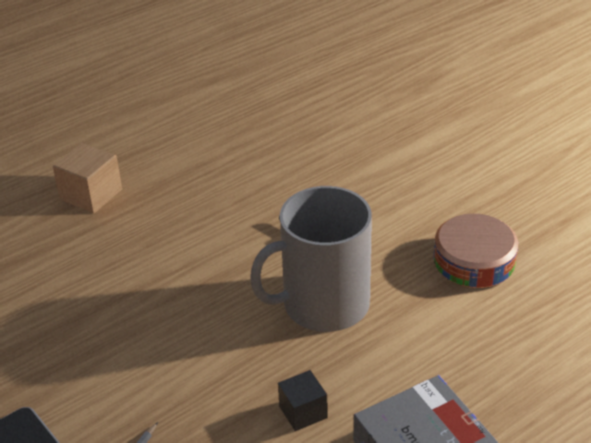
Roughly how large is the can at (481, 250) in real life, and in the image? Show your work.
True size ≈ 8.3 cm
Edge pixels: (434, 247), (517, 253)
Size in pixels = √((517 − 434)² + (253 − 247)²) = 83 px
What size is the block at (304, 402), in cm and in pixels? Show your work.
True size ≈ 4.5 cm
Edge pixels: (293, 377), (313, 423)
Size in pixels = √((313 − 293)² + (423 − 377)²) = 50 px
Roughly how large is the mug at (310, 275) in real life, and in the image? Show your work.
True size ≈ 13.9 cm
Edge pixels: (309, 328), (312, 187)
Size in pixels = √((312 − 309)² + (328 − 187)²) = 141 px
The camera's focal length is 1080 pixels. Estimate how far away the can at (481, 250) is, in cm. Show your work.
Depth = focal length × true size / size in pixels = 1080 × 8.3 / 83 = 108.0 cm
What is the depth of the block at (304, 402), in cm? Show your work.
Depth = focal length × true size / size in pixels = 1080 × 4.5 / 50 = 97.2 cm
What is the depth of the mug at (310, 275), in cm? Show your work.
Depth = focal length × true size / size in pixels = 1080 × 13.9 / 141 = 106.5 cm
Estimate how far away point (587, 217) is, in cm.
118.1
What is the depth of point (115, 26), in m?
1.527
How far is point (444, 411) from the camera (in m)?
0.933
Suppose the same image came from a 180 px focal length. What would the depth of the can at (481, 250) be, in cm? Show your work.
Depth = focal length × true size / size in pixels = 180 × 8.3 / 83 = 18.0 cm
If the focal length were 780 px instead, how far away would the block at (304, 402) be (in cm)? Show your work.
Depth = focal length × true size / size in pixels = 780 × 4.5 / 50 = 70.2 cm
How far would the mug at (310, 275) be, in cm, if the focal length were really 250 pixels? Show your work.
Depth = focal length × true size / size in pixels = 250 × 13.9 / 141 = 24.6 cm
